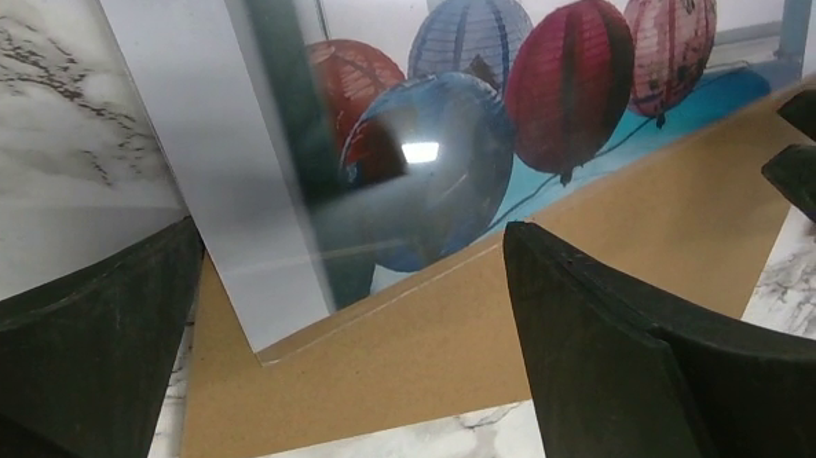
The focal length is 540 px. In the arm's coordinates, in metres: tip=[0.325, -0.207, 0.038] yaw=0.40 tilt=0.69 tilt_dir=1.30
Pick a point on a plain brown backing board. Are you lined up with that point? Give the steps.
Plain brown backing board: pixel (688, 217)
Where the gripper would land, going straight down: (330, 211)
Offset right in the picture ≈ 0.179 m
Offset up in the picture ≈ -0.040 m
Picture right, in the arm's axes = (cos(yaw), sin(yaw)) = (cos(0.40), sin(0.40)) = (0.921, 0.389)
Picture up, in the arm's axes = (-sin(yaw), cos(yaw)) = (-0.389, 0.921)
Move = offset right × picture right + offset up × picture up = 0.179 × (0.921, 0.389) + (-0.040) × (-0.389, 0.921) = (0.180, 0.033) m
Goal = tip + move = (0.325, -0.207) + (0.180, 0.033) = (0.505, -0.174) m
Length of the move = √(0.180² + 0.033²) = 0.183 m
Lined up (within 0.02 m)? 0.183 ≥ 0.02, so no
